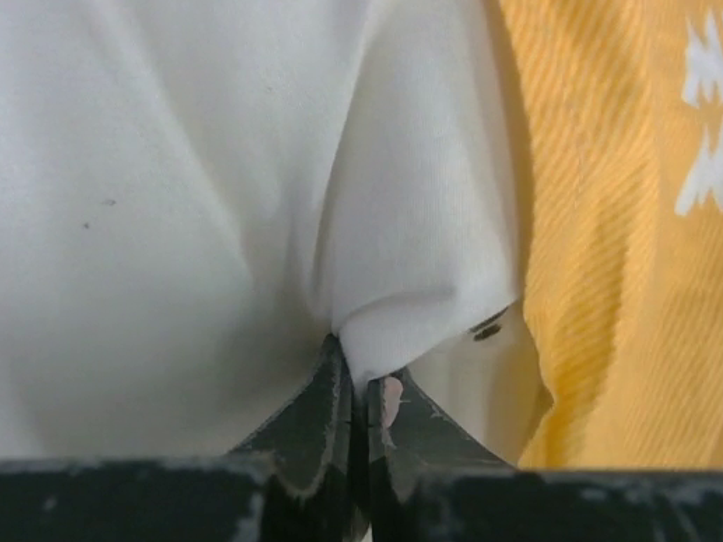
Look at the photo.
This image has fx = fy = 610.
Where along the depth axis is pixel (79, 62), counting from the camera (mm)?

117 mm.

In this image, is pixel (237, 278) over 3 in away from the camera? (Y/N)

Y.

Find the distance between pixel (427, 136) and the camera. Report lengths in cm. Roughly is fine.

13 cm.

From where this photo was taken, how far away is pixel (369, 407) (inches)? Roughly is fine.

4 in.

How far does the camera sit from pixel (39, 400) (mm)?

123 mm.

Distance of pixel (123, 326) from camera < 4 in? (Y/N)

N.

